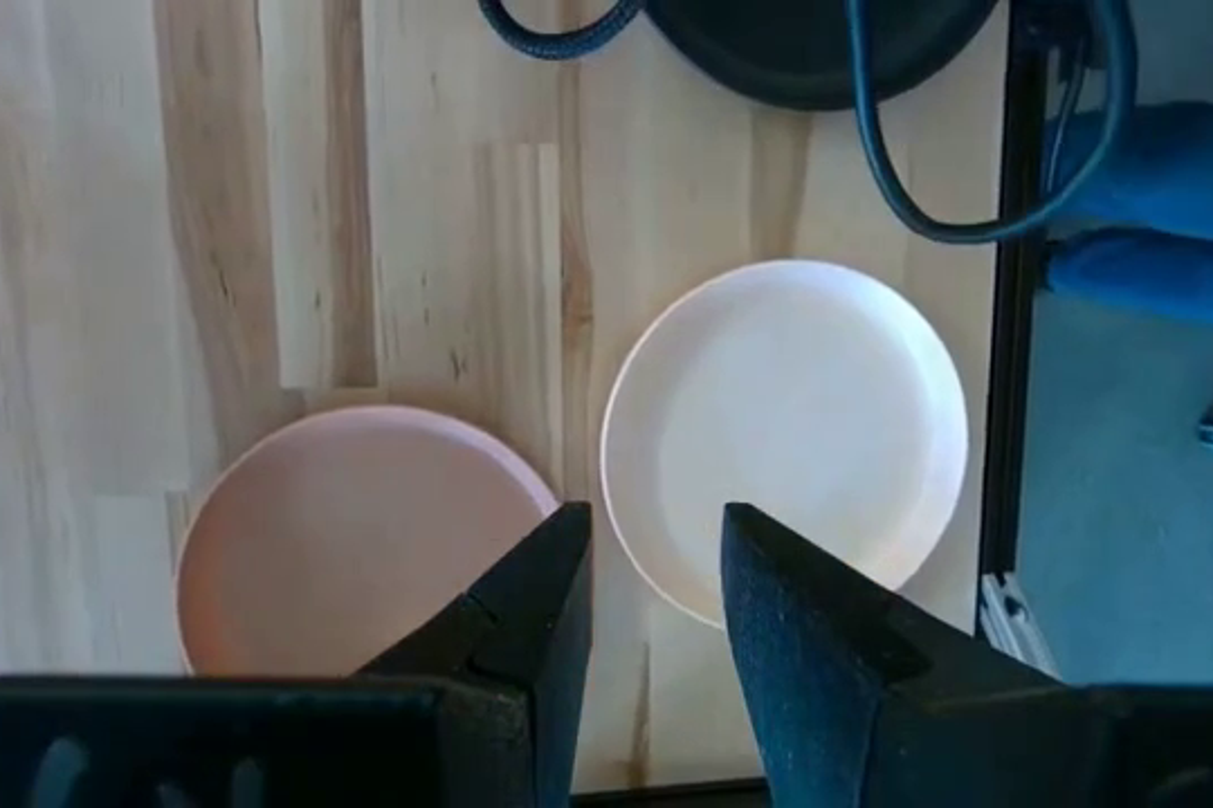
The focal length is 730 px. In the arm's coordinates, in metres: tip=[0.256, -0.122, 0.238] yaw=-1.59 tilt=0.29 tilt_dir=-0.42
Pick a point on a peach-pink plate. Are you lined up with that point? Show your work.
Peach-pink plate: at (326, 539)
Where the gripper would land: (564, 408)
Gap right in the picture ≈ -0.116 m
Gap up in the picture ≈ -0.062 m
Picture right, in the arm's axes = (cos(yaw), sin(yaw)) = (cos(-1.59), sin(-1.59)) = (-0.019, -1.000)
Picture up, in the arm's axes = (-sin(yaw), cos(yaw)) = (1.000, -0.019)
Move = gap right · picture right + gap up · picture up = -0.116 · (-0.019, -1.000) + (-0.062) · (1.000, -0.019) = (-0.060, 0.117) m
New position = tip + move = (0.256, -0.122) + (-0.060, 0.117) = (0.196, -0.005) m
Length of the move = √((-0.060)² + 0.117²) = 0.131 m
Lined up (within 0.02 m)? 0.131 ≥ 0.02, so no
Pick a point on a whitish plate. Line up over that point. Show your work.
Whitish plate: at (789, 438)
Where the gripper would land: (564, 408)
Gap right in the picture ≈ 0.115 m
Gap up in the picture ≈ -0.017 m
Picture right, in the arm's axes = (cos(yaw), sin(yaw)) = (cos(-1.59), sin(-1.59)) = (-0.019, -1.000)
Picture up, in the arm's axes = (-sin(yaw), cos(yaw)) = (1.000, -0.019)
Move = gap right · picture right + gap up · picture up = 0.115 · (-0.019, -1.000) + (-0.017) · (1.000, -0.019) = (-0.019, -0.115) m
New position = tip + move = (0.256, -0.122) + (-0.019, -0.115) = (0.237, -0.237) m
Length of the move = √((-0.019)² + (-0.115)²) = 0.117 m
Lined up to begin with (within 0.02 m)? 0.117 ≥ 0.02, so no
